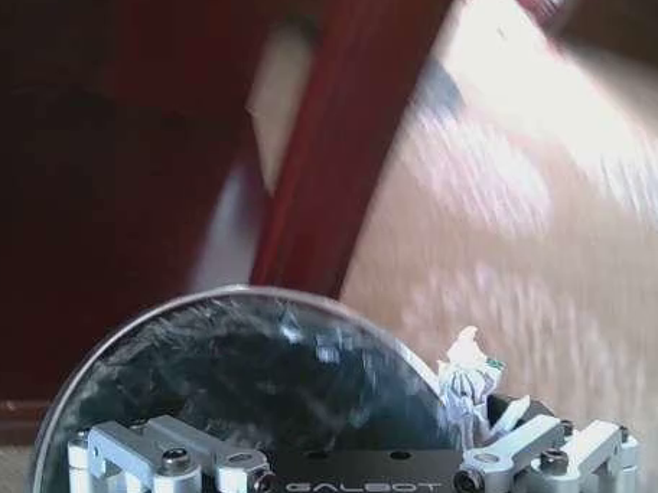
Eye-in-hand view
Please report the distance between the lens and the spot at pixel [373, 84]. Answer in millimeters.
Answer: The spot at pixel [373, 84] has a depth from the camera of 351 mm.
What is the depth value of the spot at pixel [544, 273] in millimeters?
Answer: The spot at pixel [544, 273] is at a depth of 912 mm.
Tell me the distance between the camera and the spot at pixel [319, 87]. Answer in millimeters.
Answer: The picture puts the spot at pixel [319, 87] at a depth of 348 mm.
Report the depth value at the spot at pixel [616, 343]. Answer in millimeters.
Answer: The picture puts the spot at pixel [616, 343] at a depth of 852 mm.
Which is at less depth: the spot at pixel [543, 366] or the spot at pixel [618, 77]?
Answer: Between the spot at pixel [543, 366] and the spot at pixel [618, 77], the one closer to the camera is the spot at pixel [543, 366].
